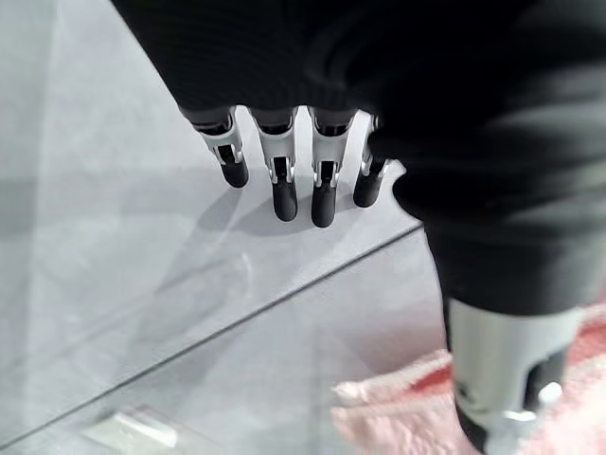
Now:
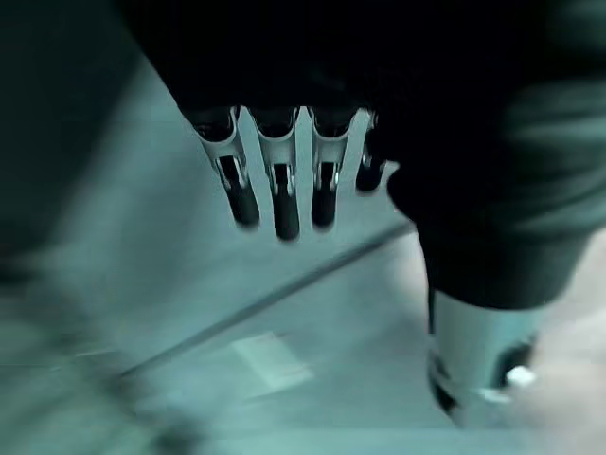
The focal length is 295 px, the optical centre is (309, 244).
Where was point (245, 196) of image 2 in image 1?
moved
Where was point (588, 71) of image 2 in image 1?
on the gripper
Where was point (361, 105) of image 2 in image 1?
on the gripper
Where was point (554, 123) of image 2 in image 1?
on the gripper
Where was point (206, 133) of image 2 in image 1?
on the gripper
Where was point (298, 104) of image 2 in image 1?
on the gripper
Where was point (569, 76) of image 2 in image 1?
on the gripper
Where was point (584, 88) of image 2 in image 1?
on the gripper
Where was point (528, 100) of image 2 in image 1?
on the gripper
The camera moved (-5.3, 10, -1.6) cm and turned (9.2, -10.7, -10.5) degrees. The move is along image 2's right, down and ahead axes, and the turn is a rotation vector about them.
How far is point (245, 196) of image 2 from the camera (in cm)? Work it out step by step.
Match in image 1: it moved, so can't triangulate
Estimated depth ≈ 17.0 cm
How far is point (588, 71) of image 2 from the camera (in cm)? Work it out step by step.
Match in image 1: it moves with the camera, so can't triangulate
Estimated depth ≈ 4.8 cm
